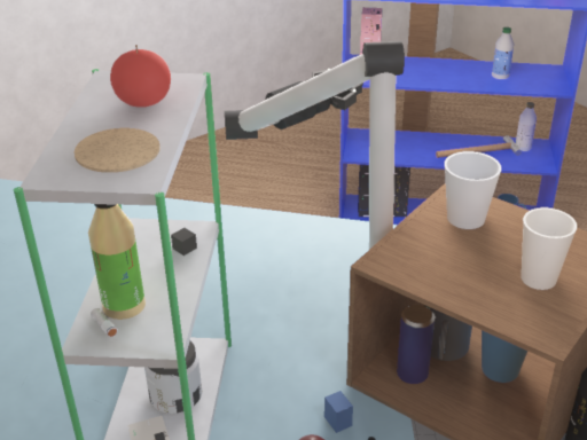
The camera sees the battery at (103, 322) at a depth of 1.10m.
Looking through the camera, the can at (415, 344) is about 1.30m away.
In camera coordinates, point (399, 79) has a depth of 2.90m.
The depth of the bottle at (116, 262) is 1.07m.
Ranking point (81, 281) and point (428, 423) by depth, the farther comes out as point (81, 281).
